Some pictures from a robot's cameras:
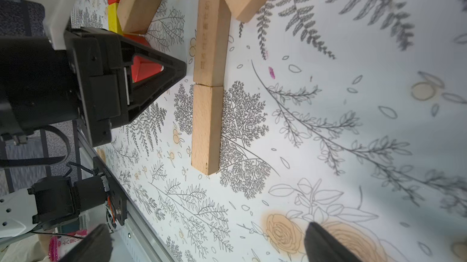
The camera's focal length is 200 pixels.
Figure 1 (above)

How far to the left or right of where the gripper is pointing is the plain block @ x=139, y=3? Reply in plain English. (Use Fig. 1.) Should be 7 cm left.
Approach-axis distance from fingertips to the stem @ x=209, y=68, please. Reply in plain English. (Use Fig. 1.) Roughly 10 cm ahead of the tips.
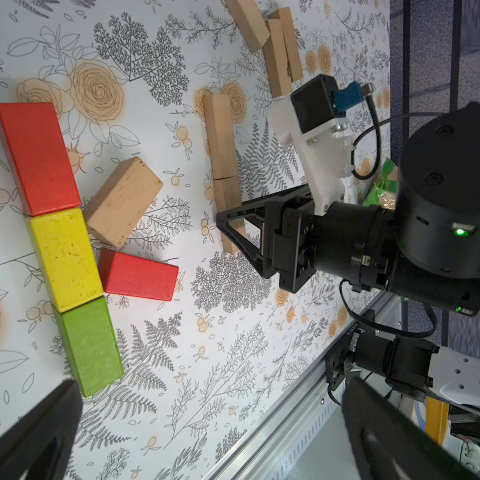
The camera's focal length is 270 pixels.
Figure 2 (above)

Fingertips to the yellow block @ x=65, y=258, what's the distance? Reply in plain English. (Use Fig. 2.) approx 12 cm
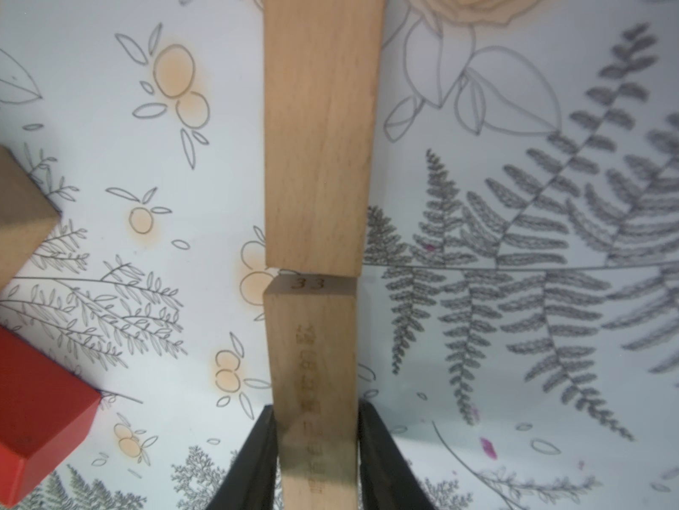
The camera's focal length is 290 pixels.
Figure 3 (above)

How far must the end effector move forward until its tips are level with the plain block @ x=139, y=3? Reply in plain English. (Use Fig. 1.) Close to 19 cm.
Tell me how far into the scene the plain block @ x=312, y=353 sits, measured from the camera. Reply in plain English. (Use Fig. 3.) About 8 cm from the camera.
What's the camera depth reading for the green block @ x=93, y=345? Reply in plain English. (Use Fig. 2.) The camera is 19 cm from the green block @ x=93, y=345.
